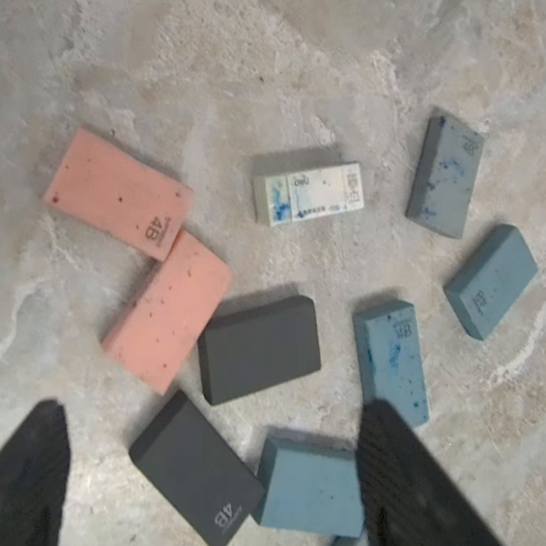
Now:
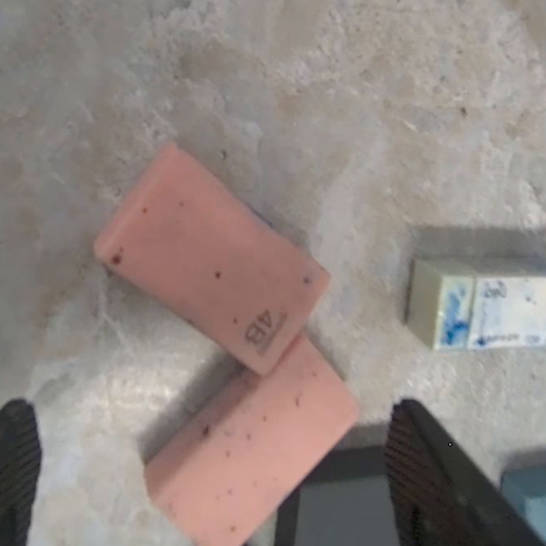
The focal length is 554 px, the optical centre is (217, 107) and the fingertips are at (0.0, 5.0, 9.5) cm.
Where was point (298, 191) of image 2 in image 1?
[166, 146]
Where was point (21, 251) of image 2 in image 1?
out of view
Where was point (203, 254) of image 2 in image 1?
[108, 188]
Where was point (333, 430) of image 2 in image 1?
[218, 289]
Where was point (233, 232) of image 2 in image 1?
[125, 172]
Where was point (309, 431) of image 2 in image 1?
[202, 292]
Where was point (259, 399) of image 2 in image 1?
[163, 275]
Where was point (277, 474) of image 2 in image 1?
[186, 323]
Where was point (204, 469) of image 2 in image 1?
[137, 328]
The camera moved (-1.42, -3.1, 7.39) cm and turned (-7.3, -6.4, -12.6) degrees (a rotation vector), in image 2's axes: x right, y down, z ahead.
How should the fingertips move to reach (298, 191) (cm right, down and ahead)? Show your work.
In image 1: (166, 146)
Lens distortion: small
Without the rotation = (166, 146) rotated by (7.3, 6.4, 12.6) degrees = (228, 71)
Parallax in y = 71 - 191 = -120 px
Pixels from centre = 71 - 107 = -36 px
Depth = (focal length × move down - pixels from centre × move ahead) / parallax = (554 × (-3.1) - (-36) × 7.39) / (-120) = (-1717.4 - (-266.04)) / (-120) = -1451.36 / (-120) = 12.1 cm
Right of the camera = (x - centre x) × depth / focal length = (298 - 217) × 12.1 / 554 = 1.8 cm
Down from the camera = (y - centre y) × depth / focal length = (191 - 107) × 12.1 / 554 = 1.8 cm
Offset = (right, down, depth) - fingertips = (1.8, 1.8, 12.1) - (0.0, 5.0, 9.5) = (1.8, -3.2, 2.6) cm
Between the fingers? no
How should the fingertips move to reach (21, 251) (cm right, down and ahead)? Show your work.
In image 1: out of view, so can't triangulate
Depth by eye ≈ 10.7 cm
Right of the camera ≈ -3.8 cm
Down from the camera ≈ 2.6 cm
Offset = (right, down, depth) - fingertips = (-3.8, 2.6, 10.7) - (0.0, 5.0, 9.5) = (-3.8, -2.4, 1.2) cm
Between the fingers? no
